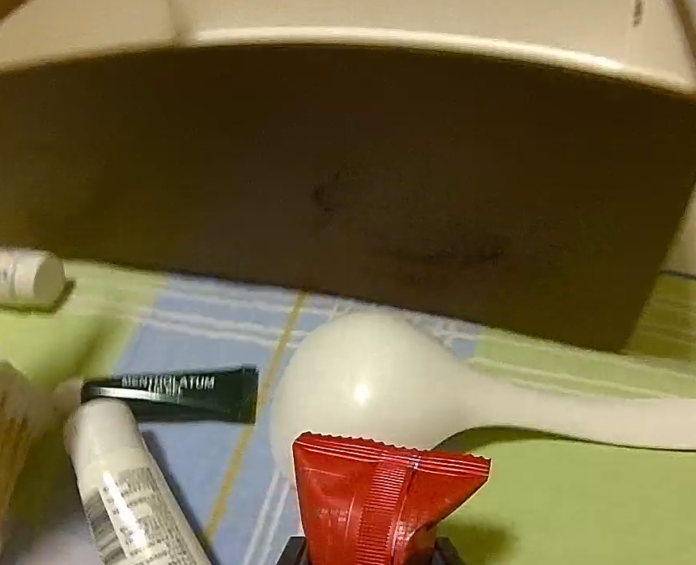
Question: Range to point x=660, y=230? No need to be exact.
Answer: Relative to the camera, point x=660, y=230 sits at a depth of 0.16 m.

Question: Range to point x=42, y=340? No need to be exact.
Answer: Relative to the camera, point x=42, y=340 sits at a depth of 0.27 m.

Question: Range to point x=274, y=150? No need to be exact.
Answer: Relative to the camera, point x=274, y=150 sits at a depth of 0.19 m.

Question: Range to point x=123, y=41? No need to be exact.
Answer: Relative to the camera, point x=123, y=41 sits at a depth of 0.36 m.

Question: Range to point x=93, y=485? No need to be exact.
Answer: Relative to the camera, point x=93, y=485 sits at a depth of 0.18 m.

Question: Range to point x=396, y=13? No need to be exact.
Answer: Relative to the camera, point x=396, y=13 sits at a depth of 0.39 m.

